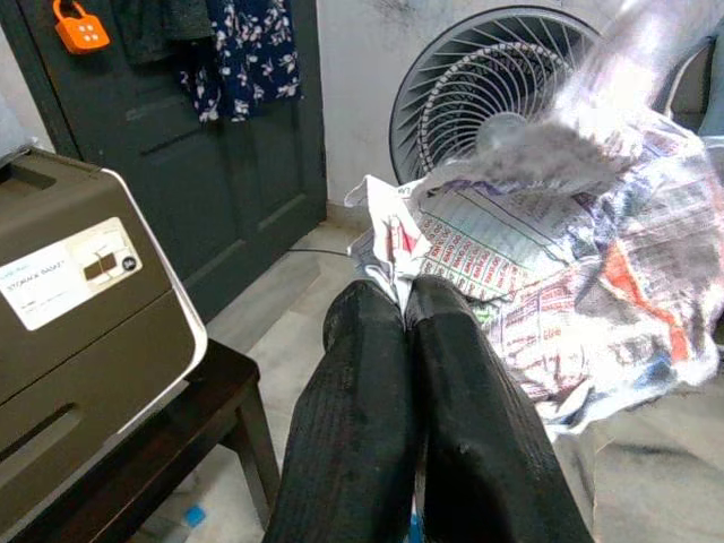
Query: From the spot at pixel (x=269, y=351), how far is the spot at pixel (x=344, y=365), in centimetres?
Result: Somewhere around 109.2 cm.
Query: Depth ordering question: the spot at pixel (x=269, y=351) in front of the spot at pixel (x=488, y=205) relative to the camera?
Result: No.
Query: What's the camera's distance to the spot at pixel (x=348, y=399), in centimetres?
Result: It's 6.0 cm away.
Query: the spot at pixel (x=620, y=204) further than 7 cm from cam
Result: Yes.
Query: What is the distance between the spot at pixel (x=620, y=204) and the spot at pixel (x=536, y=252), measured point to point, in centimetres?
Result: Approximately 3.0 cm.
